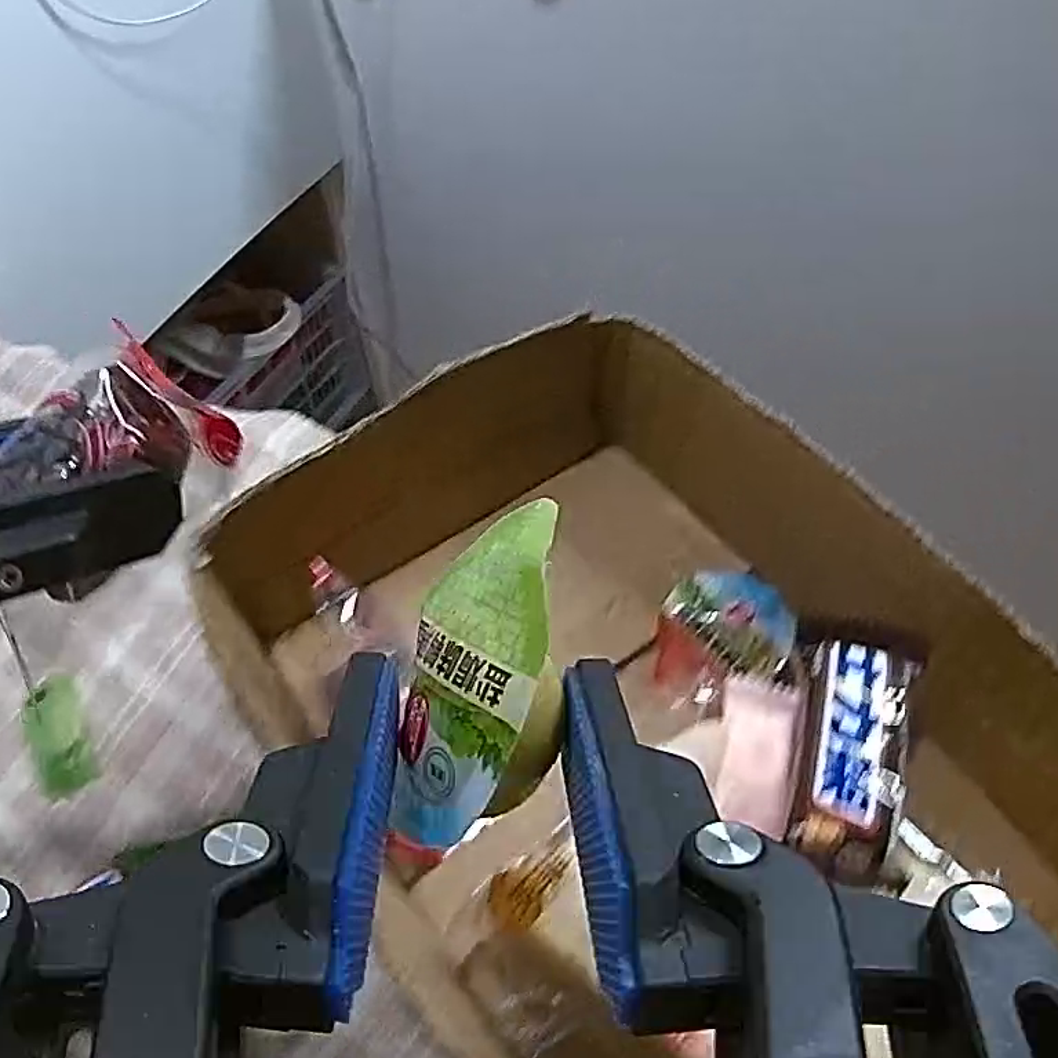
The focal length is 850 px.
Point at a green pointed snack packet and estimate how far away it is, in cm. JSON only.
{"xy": [486, 665], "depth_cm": 11.1}
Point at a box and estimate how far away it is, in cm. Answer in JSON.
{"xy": [946, 642], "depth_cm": 21.2}
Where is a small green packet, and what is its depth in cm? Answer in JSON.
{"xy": [58, 734], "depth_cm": 27.4}
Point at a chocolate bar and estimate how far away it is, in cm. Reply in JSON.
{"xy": [851, 748], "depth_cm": 18.3}
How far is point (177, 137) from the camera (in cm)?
60.4
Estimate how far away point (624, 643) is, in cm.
27.0
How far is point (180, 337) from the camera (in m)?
0.814
